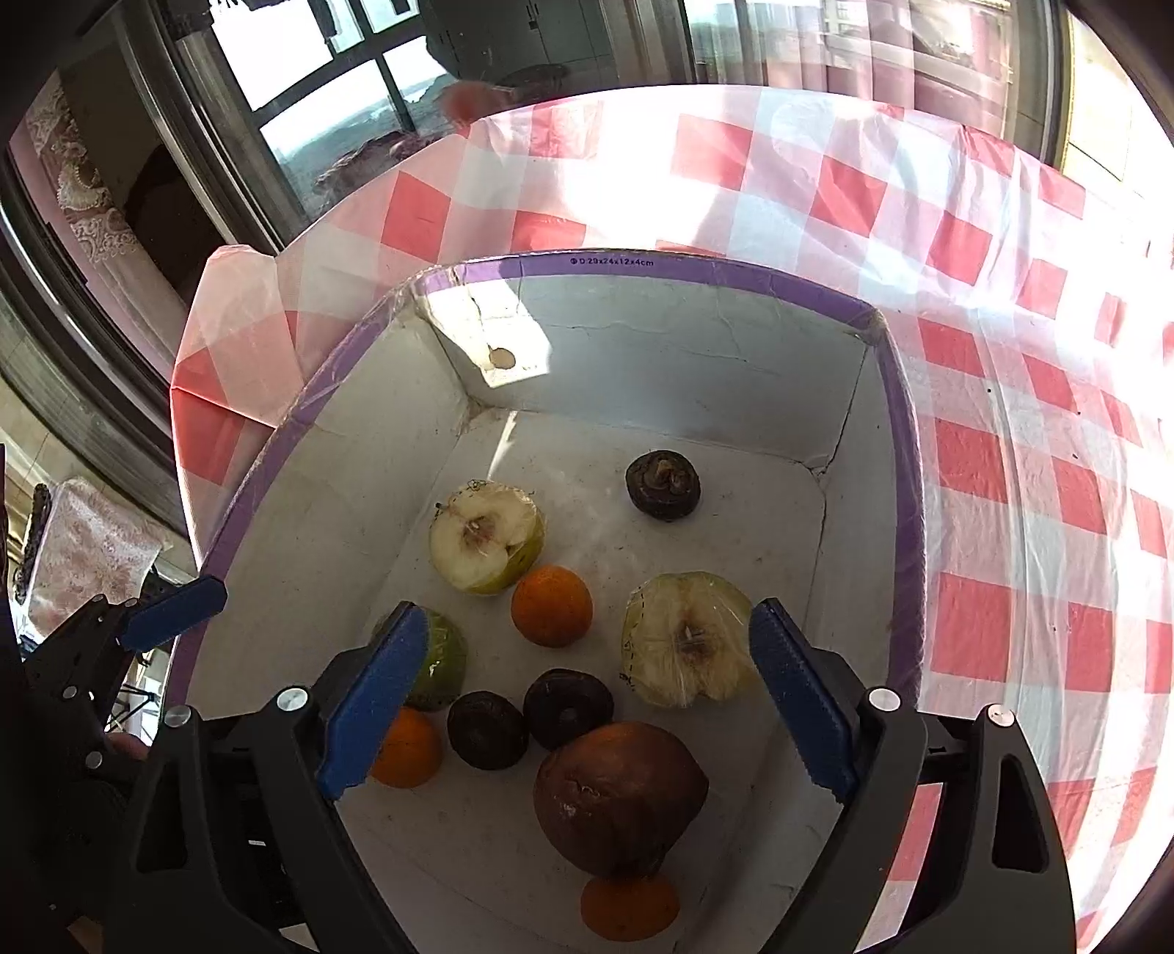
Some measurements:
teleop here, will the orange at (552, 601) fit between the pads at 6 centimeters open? Yep.
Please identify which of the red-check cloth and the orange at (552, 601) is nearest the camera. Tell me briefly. Looks like the orange.
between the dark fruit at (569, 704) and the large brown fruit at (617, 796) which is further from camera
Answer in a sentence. That's the dark fruit.
